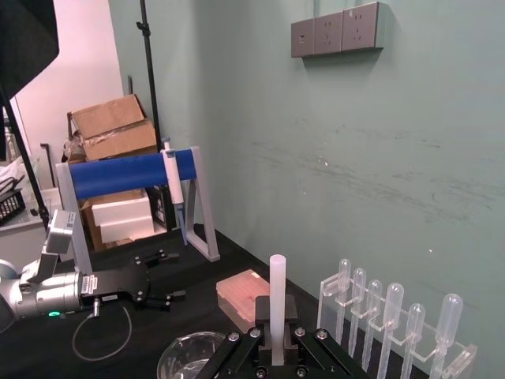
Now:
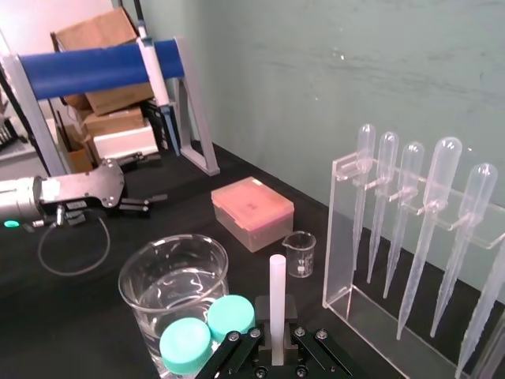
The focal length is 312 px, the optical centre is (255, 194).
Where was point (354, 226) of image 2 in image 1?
[337, 328]
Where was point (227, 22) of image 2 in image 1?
[228, 120]
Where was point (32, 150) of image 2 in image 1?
[39, 221]
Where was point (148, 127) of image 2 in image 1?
[145, 198]
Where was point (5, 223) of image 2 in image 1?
[50, 314]
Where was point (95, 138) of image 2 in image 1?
[94, 206]
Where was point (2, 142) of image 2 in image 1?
[10, 211]
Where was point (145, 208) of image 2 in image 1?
[167, 303]
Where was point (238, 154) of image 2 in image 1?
[230, 230]
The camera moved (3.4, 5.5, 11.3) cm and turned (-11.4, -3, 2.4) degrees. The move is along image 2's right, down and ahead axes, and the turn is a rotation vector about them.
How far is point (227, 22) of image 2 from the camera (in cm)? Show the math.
In image 1: (228, 120)
Lens distortion: small
With the camera's turn undone = (228, 120) rotated by (11.4, 3, -2.4) degrees = (238, 52)
Parallax in y = 52 - 22 = 30 px
Pixels from centre = 52 - 194 = -142 px
Depth = (focal length * move down - pixels from centre * move ahead) / parallax = (312 * 5.5 - (-142) * 11.3) / 30 = (1716 - (-1604.6)) / 30 = 3320.6 / 30 = 110.7 cm
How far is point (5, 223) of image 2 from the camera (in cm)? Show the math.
In image 1: (50, 314)
Lens distortion: small
With the camera's turn undone = (50, 314) rotated by (11.4, 3, -2.4) degrees = (86, 252)
Parallax in x = 86 - 5 = 81 px
Pixels from centre = 86 - 255 = -169 px
Depth = (focal length * move right - pixels from centre * move ahead) / parallax = (312 * 3.4 - (-169) * 11.3) / 81 = (1060.8 - (-1909.7)) / 81 = 2970.5 / 81 = 36.7 cm
